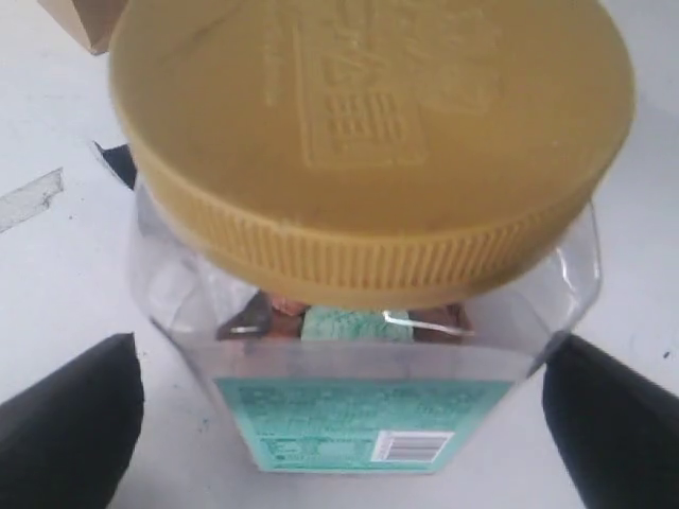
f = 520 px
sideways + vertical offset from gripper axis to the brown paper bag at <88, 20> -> The gripper should go 13 cm left and 8 cm up.
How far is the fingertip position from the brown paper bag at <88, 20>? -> 25 cm, roughly.
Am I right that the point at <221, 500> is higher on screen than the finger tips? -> No.
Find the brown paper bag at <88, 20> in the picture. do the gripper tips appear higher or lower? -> In the picture, the gripper tips appear lower than the brown paper bag at <88, 20>.
